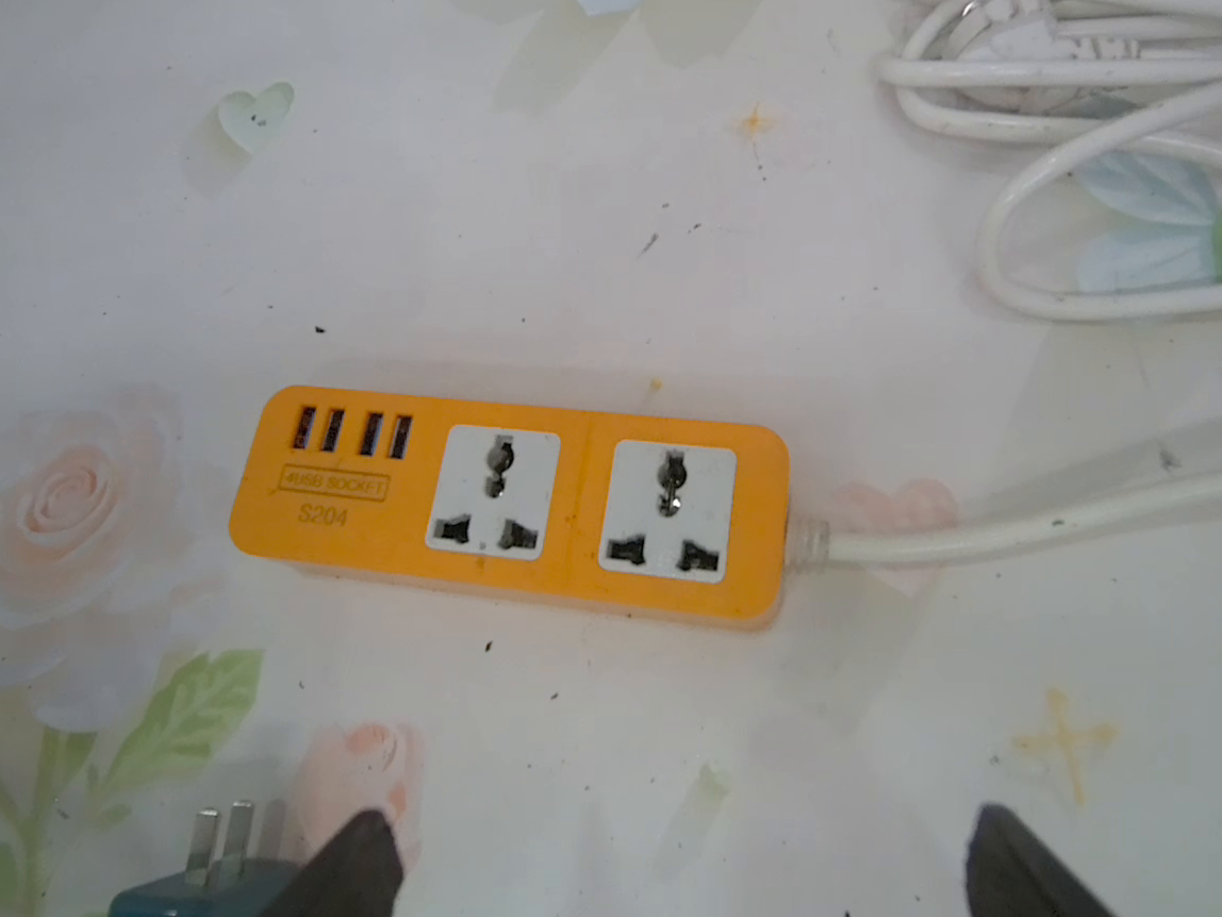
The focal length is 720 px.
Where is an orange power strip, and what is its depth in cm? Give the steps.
Location: (530, 501)
Opposite edges: (248, 460), (785, 531)
Size in pixels = √((785 - 248)² + (531 - 460)²) = 542 px
Real size ≈ 15.8 cm
Distance = focal length × real size / size in pixels = 720 × 15.8 / 542 = 21.0 cm
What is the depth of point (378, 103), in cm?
29.2
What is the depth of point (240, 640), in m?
0.23
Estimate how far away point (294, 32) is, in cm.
31.1
